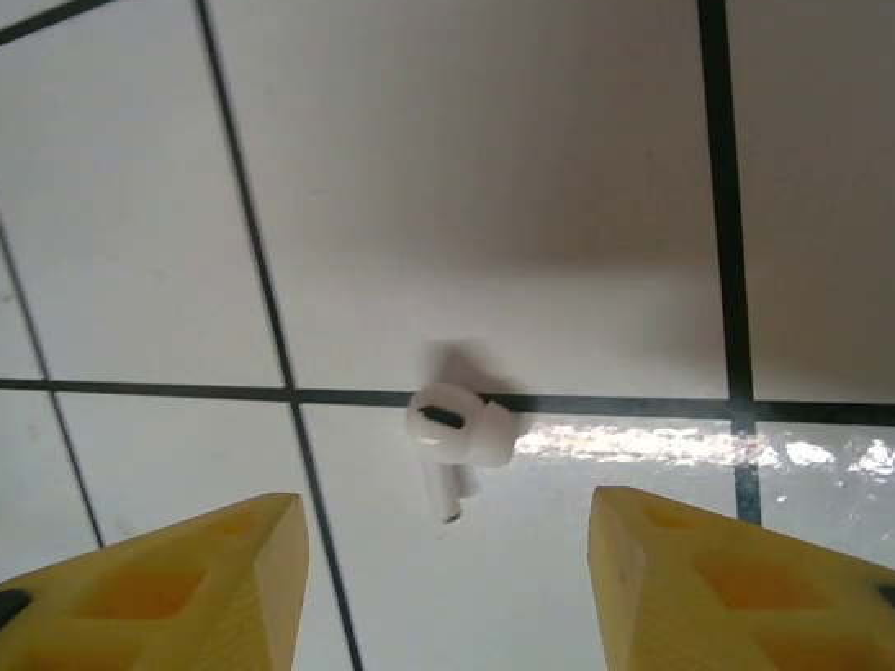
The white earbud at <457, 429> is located 4 centimetres from the end effector's fingertips.
